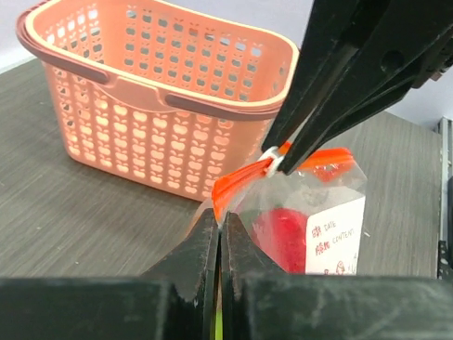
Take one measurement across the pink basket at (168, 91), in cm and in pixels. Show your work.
Physical span ≈ 23.4 cm
Edge pixels: (117, 175), (168, 4)
Span in the image = √((168 - 117)² + (175 - 4)²) = 178 px
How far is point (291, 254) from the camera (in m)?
0.213
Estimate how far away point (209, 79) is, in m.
0.528
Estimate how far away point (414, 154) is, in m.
0.649
